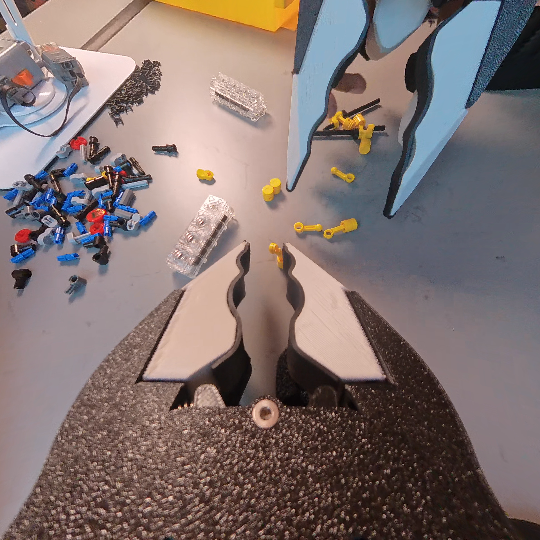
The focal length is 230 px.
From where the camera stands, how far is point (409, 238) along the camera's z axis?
0.181 meters

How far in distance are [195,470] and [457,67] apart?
0.635ft

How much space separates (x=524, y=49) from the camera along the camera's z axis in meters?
0.236

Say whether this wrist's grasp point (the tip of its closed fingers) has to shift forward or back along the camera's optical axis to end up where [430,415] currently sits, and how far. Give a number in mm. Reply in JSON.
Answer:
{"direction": "back", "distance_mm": 97}

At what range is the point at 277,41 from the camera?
0.302 m

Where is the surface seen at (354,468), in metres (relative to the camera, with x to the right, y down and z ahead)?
(0.016, 0.039, 0.044)

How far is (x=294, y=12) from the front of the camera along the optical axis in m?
0.307

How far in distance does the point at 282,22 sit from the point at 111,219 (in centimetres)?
34.5

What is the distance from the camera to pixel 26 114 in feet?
0.815

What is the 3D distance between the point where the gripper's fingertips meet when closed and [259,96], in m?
0.179

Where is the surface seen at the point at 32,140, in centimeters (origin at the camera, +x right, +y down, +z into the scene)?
(-25.0, -13.7, 23.9)

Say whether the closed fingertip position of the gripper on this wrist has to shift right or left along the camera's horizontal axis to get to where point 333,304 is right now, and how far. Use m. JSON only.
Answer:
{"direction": "right", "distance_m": 0.025}

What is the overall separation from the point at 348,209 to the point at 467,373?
0.140m

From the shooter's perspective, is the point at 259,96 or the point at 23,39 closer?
the point at 259,96

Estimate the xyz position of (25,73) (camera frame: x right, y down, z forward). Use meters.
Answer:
(-0.264, -0.212, 0.245)

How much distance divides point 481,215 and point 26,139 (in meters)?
0.444

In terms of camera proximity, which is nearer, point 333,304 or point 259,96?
point 333,304

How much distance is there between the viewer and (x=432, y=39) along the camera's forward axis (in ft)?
0.371

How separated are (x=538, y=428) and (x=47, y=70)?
57.6 centimetres

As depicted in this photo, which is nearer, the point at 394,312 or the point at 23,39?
the point at 394,312

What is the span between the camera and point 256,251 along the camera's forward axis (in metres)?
0.183

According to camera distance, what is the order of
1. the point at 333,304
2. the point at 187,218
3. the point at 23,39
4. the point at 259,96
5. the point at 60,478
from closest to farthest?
1. the point at 60,478
2. the point at 333,304
3. the point at 187,218
4. the point at 259,96
5. the point at 23,39

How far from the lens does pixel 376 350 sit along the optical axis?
71mm

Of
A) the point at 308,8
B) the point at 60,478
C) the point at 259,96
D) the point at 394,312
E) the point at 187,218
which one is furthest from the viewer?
the point at 259,96

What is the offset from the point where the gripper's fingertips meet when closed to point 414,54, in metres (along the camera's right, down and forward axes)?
(0.129, -0.177, 0.049)

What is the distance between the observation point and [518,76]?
0.234 metres

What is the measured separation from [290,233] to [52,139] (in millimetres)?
272
